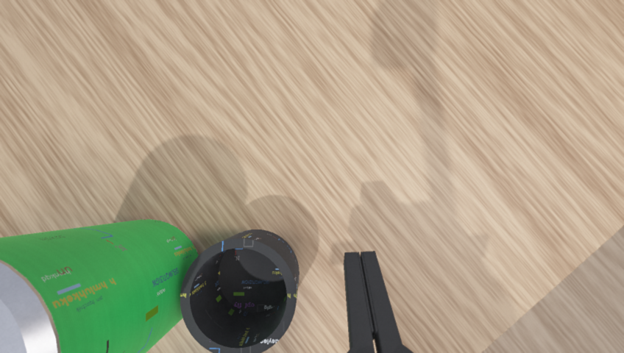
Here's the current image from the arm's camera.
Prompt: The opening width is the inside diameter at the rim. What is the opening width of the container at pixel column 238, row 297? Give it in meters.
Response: 0.05 m

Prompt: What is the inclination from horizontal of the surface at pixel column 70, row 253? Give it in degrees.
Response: 90 deg

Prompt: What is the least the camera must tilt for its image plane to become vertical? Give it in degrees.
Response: 85 deg

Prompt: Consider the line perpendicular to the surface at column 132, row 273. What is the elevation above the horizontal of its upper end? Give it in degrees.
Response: 0 deg

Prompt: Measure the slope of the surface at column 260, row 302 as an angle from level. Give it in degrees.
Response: 0 deg

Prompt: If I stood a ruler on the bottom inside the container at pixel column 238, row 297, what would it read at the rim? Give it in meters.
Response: 0.04 m

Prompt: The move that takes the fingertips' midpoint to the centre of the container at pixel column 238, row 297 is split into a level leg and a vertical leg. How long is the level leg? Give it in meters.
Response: 0.06 m

